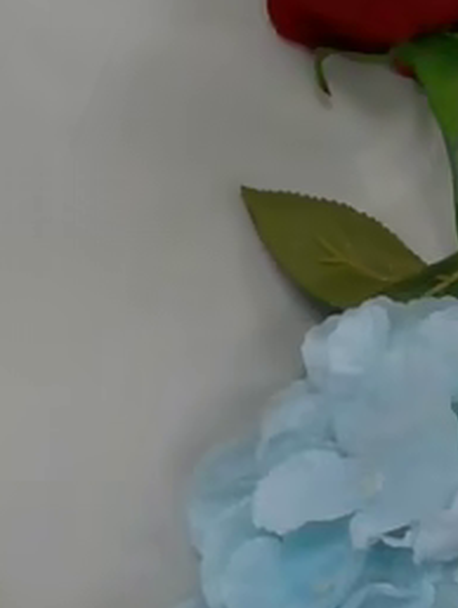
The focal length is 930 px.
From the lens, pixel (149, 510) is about 27 centimeters away.
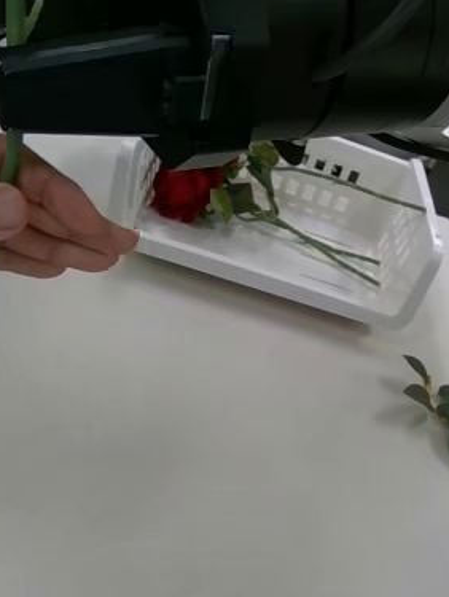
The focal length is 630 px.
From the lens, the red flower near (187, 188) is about 77 centimeters away.
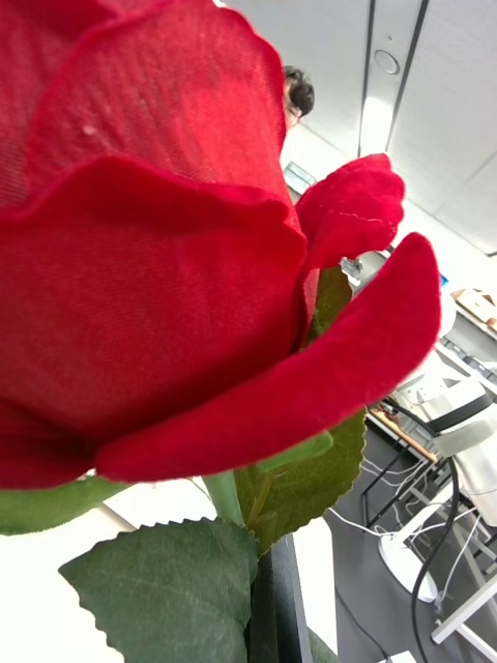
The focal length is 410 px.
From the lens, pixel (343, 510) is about 285 centimeters away.
